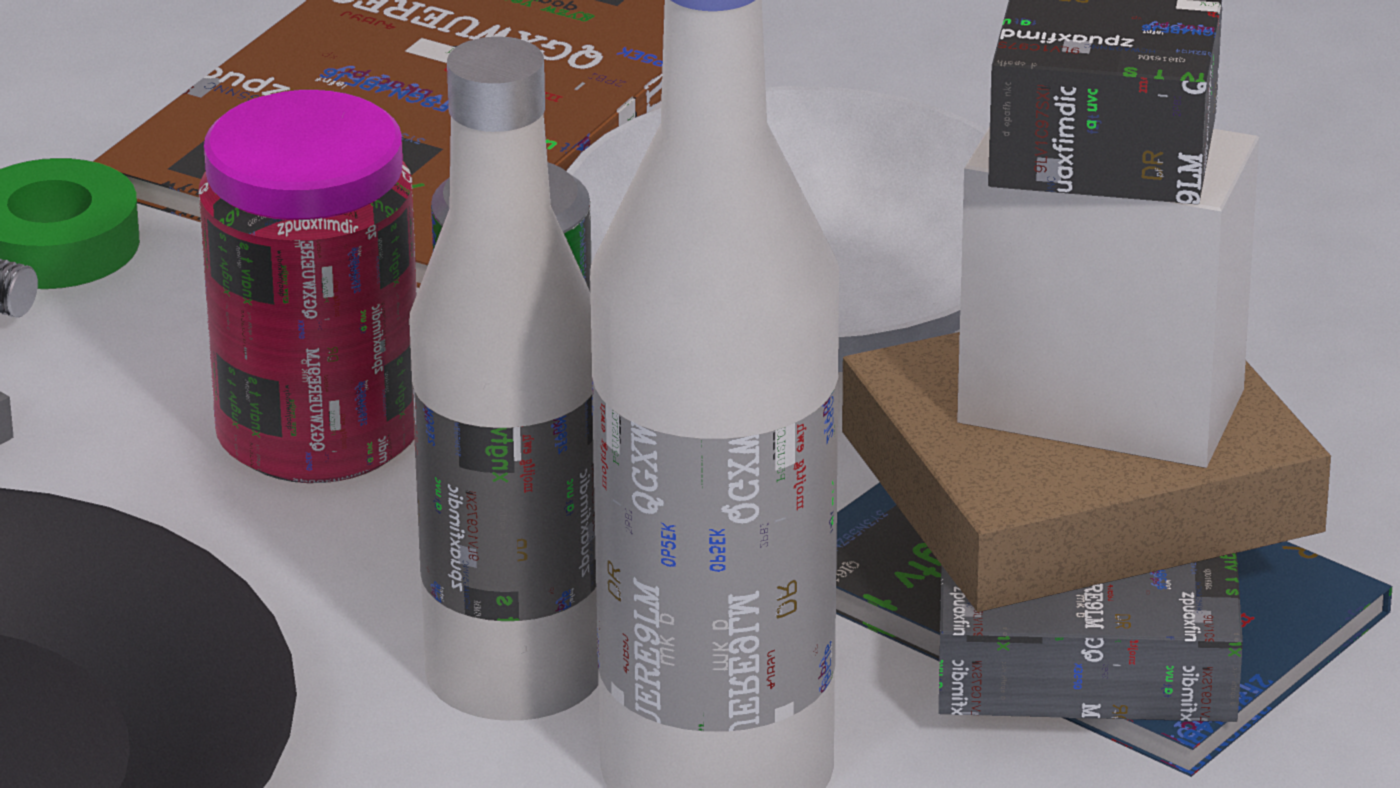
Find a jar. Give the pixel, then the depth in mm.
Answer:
(309,285), 1721 mm

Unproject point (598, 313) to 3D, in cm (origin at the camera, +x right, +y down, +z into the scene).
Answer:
(-3.1, -2.4, 152.6)

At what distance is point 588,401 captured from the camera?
160.6 centimetres

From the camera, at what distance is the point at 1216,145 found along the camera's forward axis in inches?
63.71

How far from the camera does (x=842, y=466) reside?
1.780 meters

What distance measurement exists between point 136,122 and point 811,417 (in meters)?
0.536

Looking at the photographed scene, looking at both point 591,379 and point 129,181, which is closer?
point 591,379

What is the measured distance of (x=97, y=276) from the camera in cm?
188.8

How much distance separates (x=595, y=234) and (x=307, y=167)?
17.9cm

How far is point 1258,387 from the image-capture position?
1679 mm

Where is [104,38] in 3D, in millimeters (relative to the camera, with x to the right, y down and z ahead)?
(-242, -145, 2048)

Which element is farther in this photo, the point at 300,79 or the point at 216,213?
the point at 300,79

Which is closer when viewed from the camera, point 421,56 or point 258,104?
point 258,104

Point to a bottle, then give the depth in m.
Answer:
(504, 412), 1.588 m

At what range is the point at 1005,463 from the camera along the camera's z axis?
1641 mm

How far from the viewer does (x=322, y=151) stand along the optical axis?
1722 millimetres

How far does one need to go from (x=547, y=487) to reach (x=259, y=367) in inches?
6.92

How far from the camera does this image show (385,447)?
5.805 ft

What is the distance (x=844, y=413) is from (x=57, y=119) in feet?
1.415
